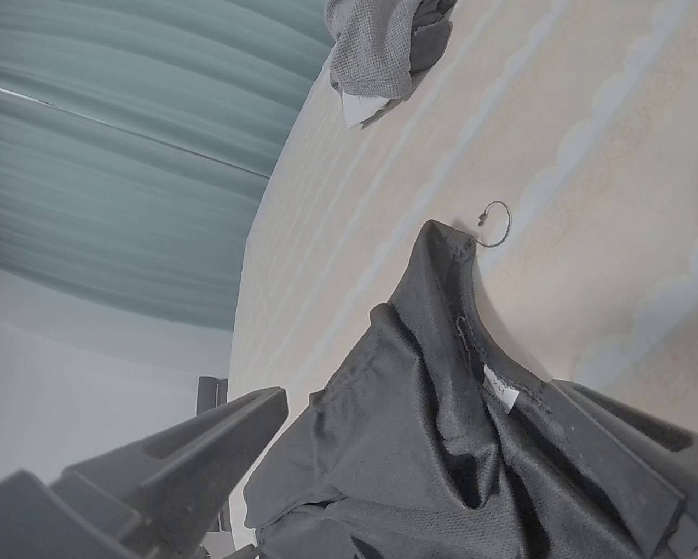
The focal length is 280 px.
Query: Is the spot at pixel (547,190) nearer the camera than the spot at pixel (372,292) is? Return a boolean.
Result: True
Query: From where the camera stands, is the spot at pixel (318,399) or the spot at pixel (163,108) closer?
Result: The spot at pixel (318,399).
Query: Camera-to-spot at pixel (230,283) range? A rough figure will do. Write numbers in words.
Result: Two hundred eighteen centimetres.
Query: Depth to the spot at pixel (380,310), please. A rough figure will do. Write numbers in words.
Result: Eighteen centimetres.
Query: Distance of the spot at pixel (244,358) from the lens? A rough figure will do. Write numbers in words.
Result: Eighty centimetres.
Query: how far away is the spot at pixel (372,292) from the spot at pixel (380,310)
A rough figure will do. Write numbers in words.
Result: Five centimetres.
